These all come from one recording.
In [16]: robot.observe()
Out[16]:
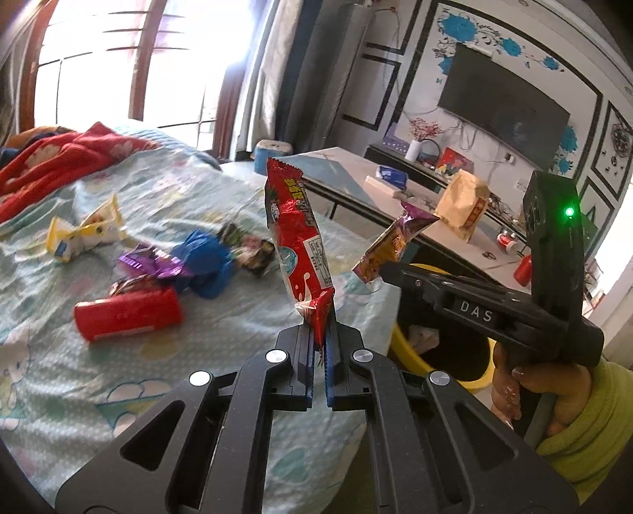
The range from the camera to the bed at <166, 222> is 27.2cm.
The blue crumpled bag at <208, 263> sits 20.6cm from the camera.
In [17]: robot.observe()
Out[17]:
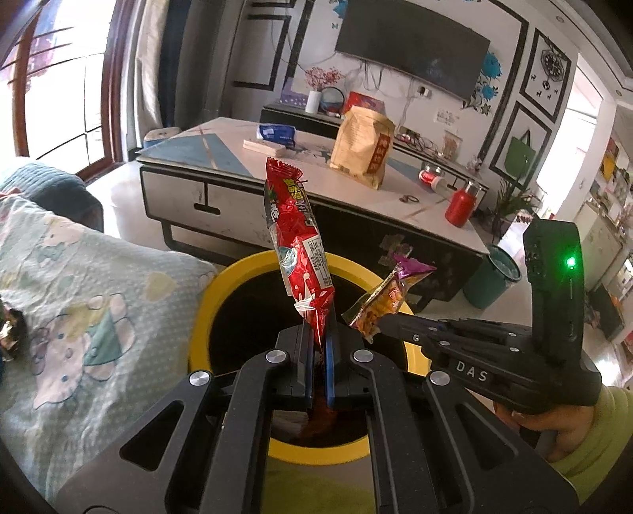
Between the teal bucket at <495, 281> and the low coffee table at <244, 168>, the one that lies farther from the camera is the teal bucket.
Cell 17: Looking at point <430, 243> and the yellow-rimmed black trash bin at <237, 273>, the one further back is point <430, 243>.
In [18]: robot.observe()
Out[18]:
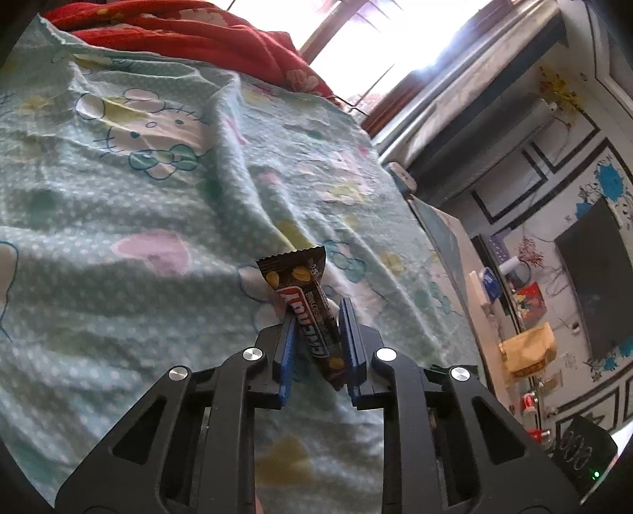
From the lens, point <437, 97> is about 140.0cm away.
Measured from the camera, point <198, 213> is 12.5cm away.
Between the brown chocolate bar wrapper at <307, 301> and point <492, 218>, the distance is 255.2cm.
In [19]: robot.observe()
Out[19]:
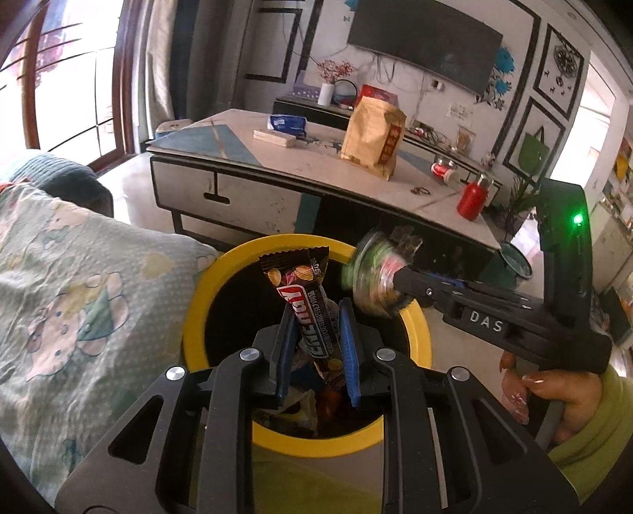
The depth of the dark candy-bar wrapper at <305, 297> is 10.2cm.
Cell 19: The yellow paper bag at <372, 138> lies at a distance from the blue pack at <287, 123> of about 38.2cm.
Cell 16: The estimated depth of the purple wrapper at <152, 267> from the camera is 17.0cm.
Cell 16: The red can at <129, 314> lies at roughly 14.0cm from the camera.
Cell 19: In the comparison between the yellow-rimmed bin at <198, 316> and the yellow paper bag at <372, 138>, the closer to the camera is the yellow-rimmed bin.
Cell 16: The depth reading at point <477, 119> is 160.3cm.
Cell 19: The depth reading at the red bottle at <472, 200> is 70.1cm.
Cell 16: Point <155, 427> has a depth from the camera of 4.3cm.
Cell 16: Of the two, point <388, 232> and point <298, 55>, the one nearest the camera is point <388, 232>.
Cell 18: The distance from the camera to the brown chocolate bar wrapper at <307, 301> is 10.8cm.
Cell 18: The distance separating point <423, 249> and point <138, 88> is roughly 36.4cm.
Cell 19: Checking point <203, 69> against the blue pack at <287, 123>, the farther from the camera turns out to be point <203, 69>.
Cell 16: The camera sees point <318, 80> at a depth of 189.7cm.
